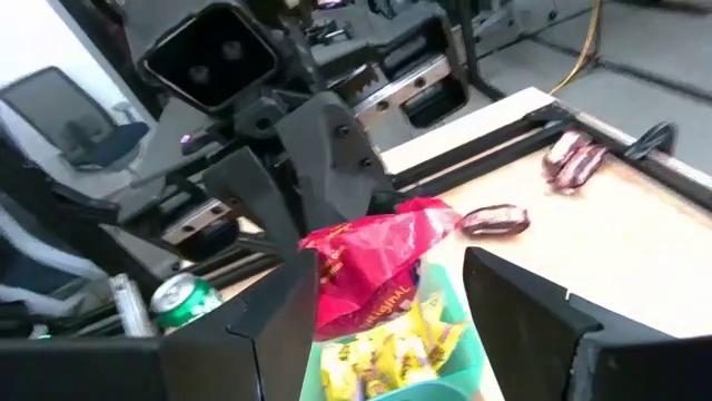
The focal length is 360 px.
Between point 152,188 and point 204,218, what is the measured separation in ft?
0.095

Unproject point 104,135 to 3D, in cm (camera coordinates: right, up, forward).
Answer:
(-208.6, 52.2, 287.7)

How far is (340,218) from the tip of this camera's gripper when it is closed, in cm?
4.0

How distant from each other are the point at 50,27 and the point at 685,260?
3.711 m

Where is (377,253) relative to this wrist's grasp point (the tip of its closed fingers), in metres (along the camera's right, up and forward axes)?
(-0.007, 0.004, -0.012)

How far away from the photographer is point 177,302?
0.419 meters

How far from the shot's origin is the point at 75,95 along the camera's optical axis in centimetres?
275.9

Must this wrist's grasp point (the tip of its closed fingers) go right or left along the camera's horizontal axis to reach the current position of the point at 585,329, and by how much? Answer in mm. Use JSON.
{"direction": "right", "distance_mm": 27}

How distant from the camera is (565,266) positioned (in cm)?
42.0

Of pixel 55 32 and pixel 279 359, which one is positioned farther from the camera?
pixel 55 32

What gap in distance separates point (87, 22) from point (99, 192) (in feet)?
4.358

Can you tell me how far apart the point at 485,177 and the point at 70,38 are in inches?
134.90

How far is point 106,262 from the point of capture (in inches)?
20.34

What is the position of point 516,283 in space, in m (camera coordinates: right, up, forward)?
(0.033, -0.018, 0.078)

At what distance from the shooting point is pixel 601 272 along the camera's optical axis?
40.0 cm

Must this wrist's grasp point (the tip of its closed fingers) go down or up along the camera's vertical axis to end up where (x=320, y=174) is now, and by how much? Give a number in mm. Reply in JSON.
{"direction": "up", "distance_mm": 29}

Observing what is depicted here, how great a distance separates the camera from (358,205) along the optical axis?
16.3 cm

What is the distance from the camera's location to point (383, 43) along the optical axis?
16.2 centimetres

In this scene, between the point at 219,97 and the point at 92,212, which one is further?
the point at 92,212

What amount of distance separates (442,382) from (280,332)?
269 mm

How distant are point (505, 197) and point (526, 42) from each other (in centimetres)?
280.8

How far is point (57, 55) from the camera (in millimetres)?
2697

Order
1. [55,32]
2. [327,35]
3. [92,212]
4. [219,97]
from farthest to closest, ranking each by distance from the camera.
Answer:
1. [55,32]
2. [327,35]
3. [92,212]
4. [219,97]

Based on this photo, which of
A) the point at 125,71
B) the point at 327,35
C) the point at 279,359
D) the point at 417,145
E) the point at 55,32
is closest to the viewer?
the point at 279,359

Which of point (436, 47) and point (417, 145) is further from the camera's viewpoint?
point (417, 145)

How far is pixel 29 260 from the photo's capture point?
134.2 centimetres

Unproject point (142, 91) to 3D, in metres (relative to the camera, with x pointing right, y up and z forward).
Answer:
(-1.963, 0.965, 3.192)
